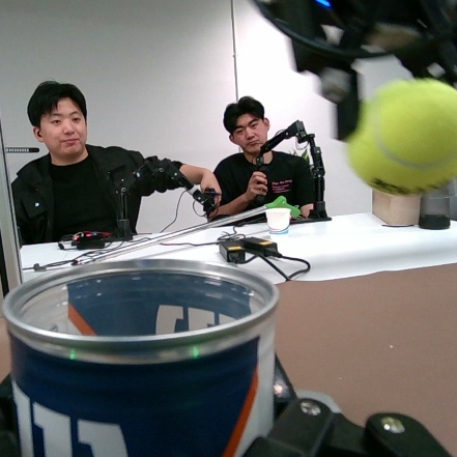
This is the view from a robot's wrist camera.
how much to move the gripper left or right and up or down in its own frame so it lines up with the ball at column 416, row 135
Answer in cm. Shift 20.8 centimetres to the right and 11.9 centimetres up.
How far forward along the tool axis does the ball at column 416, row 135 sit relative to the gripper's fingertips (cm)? Roughly 18.0 centimetres ahead of the tips.
